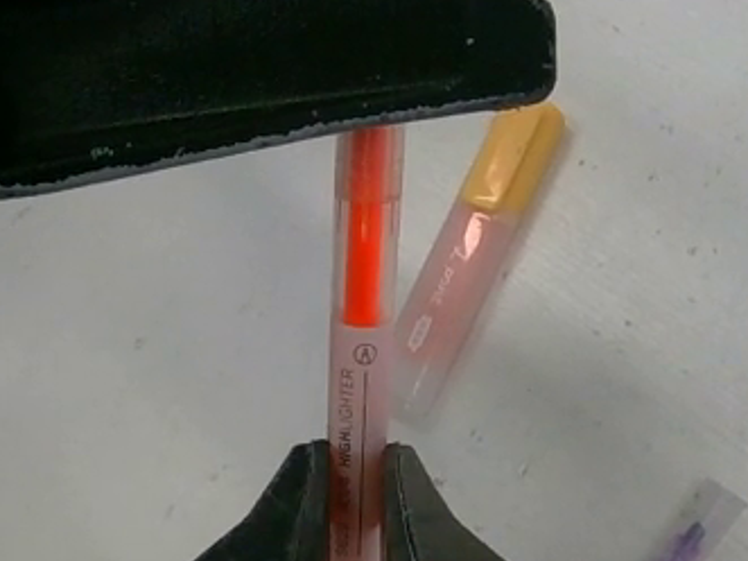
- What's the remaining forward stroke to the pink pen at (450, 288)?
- 118 millimeters
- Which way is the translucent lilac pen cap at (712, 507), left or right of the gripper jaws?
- right
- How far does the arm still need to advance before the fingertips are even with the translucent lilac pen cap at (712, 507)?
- 44 millimeters
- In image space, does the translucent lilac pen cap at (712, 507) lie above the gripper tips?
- no
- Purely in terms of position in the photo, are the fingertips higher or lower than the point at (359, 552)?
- higher
